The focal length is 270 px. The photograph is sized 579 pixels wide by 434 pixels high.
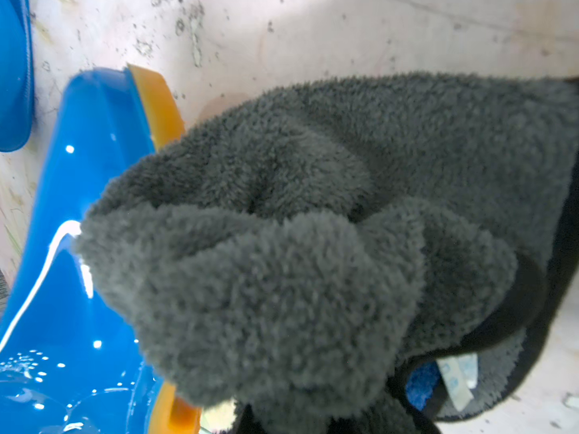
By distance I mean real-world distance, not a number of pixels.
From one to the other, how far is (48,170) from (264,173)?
89 millimetres

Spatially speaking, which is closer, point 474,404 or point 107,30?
point 474,404

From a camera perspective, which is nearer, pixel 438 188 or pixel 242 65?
pixel 438 188

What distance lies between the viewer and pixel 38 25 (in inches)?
7.89

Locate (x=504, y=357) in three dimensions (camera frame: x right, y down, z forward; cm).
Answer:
(7.5, 4.6, 9.5)

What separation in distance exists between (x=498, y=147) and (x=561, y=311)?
6.4 cm

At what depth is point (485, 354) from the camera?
3.75 inches

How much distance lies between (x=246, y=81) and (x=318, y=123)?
61 millimetres

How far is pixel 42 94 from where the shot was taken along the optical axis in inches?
9.01

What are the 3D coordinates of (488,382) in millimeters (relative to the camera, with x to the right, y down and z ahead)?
(73, 57, 100)

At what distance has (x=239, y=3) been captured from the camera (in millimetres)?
119

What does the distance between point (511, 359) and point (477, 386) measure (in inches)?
0.61

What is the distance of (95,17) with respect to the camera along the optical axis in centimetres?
16.7

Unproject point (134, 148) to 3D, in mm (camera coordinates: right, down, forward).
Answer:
(-55, -23, 95)

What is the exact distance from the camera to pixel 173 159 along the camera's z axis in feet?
0.253

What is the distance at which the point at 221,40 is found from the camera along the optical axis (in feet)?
0.423

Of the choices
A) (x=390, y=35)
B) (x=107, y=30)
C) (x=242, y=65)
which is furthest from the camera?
(x=107, y=30)

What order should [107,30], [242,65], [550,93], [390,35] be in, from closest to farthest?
[550,93] → [390,35] → [242,65] → [107,30]

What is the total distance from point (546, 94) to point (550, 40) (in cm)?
1.7

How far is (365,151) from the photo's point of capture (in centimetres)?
8.5

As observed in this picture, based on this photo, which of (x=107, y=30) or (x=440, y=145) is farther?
(x=107, y=30)

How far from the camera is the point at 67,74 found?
20.1 cm

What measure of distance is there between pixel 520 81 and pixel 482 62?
0.049 ft
